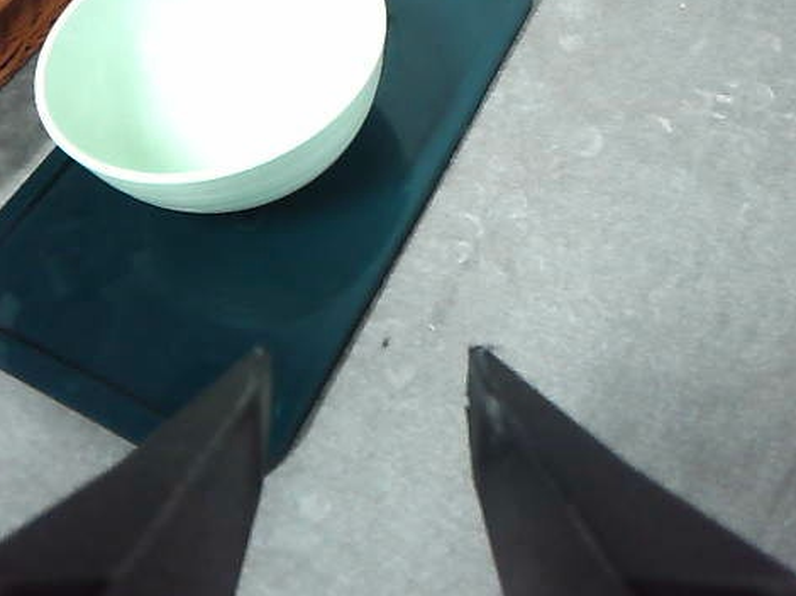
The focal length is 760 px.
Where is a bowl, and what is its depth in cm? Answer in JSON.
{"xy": [209, 73], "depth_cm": 33.9}
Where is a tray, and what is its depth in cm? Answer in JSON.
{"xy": [116, 302], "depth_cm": 29.7}
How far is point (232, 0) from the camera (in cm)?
33.5
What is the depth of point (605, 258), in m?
0.283
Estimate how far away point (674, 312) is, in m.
0.268
